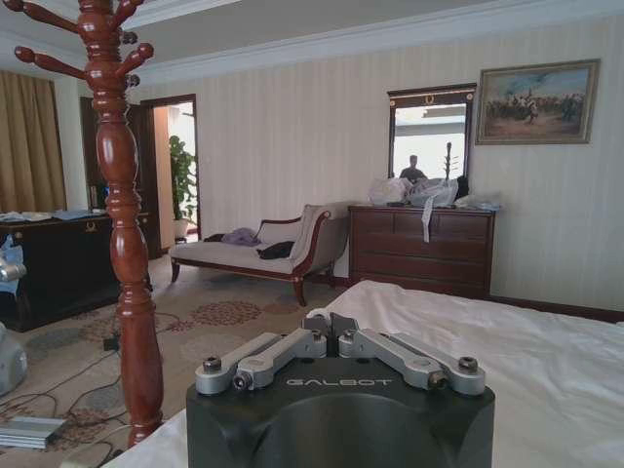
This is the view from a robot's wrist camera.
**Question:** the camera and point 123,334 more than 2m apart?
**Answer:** No

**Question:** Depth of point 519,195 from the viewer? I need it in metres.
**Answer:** ~3.21m

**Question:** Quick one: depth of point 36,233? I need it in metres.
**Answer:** ~2.76m

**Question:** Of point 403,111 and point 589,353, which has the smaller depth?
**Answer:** Point 589,353

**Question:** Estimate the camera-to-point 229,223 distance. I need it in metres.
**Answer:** ~4.62m

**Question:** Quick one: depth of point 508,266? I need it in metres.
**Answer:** ~3.32m

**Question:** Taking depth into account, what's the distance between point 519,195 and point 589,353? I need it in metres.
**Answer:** ~2.35m

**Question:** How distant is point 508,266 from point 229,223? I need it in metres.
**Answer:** ~3.02m

